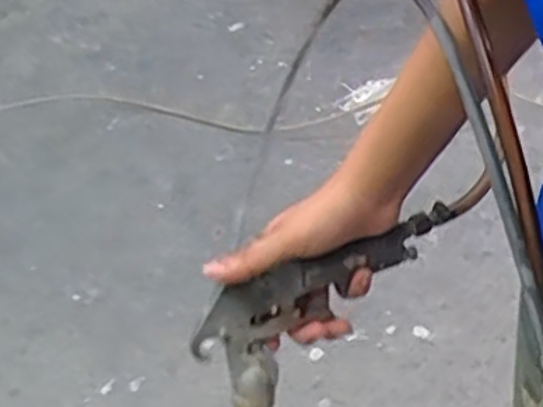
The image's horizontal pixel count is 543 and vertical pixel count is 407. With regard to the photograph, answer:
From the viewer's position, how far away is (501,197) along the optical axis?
465 mm

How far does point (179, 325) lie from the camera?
60.35 inches

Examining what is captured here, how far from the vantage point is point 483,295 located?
147.0 centimetres

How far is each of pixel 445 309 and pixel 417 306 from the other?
54 mm

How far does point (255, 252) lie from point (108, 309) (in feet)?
3.529

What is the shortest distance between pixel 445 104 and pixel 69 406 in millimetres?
1075

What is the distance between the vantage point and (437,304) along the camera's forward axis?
145.5 centimetres

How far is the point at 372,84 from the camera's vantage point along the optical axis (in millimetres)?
1972

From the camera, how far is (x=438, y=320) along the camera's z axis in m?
1.442

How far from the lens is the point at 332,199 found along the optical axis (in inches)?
20.84

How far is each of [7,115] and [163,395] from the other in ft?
2.231

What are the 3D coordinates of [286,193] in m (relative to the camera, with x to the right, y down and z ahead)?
(0.035, -0.022, 1.739)

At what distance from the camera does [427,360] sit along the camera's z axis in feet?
4.603

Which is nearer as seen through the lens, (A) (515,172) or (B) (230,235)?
(A) (515,172)

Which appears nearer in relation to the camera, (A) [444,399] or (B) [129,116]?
(A) [444,399]

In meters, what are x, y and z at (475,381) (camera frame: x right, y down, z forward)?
(0.359, 0.315, 1.369)

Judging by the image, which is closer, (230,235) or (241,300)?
(241,300)

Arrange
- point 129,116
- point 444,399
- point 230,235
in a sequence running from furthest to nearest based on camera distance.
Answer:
point 129,116 → point 230,235 → point 444,399

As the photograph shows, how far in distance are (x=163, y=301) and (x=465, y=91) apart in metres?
1.158

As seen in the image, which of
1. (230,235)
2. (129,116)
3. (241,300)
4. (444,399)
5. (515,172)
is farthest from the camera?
(129,116)

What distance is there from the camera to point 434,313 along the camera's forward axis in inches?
57.01

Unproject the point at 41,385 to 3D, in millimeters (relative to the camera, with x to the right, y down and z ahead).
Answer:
(-379, 303, 1445)

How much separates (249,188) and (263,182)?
0.122 ft
